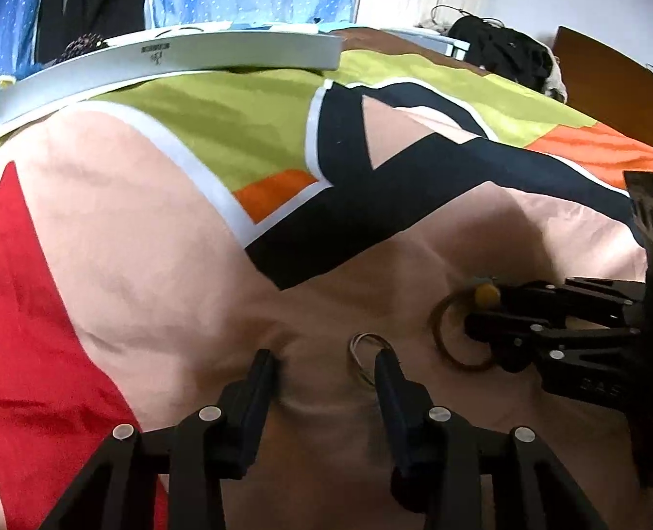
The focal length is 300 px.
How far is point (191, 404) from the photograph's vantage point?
11.2 cm

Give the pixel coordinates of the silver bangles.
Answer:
(362,356)

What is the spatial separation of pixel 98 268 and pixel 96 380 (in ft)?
0.192

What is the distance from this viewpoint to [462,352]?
0.496 ft

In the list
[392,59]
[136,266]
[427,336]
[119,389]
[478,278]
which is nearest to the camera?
[119,389]

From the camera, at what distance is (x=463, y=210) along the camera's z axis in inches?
7.53

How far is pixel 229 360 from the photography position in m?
0.126

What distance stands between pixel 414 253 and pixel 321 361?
8.5 centimetres

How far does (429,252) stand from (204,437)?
6.05 inches

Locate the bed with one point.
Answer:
(126,255)

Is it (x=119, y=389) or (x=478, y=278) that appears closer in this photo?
(x=119, y=389)

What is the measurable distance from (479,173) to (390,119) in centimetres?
8.4

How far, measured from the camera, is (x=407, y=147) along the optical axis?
192 mm

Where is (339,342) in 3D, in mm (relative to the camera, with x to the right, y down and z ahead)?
(6, 36, 137)

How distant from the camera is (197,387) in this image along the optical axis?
0.385ft

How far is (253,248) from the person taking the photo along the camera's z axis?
156 millimetres

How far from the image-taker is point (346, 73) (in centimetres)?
28.1

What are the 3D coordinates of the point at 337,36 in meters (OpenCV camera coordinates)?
(0.010, -0.205, 0.208)

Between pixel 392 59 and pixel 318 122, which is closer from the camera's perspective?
pixel 318 122
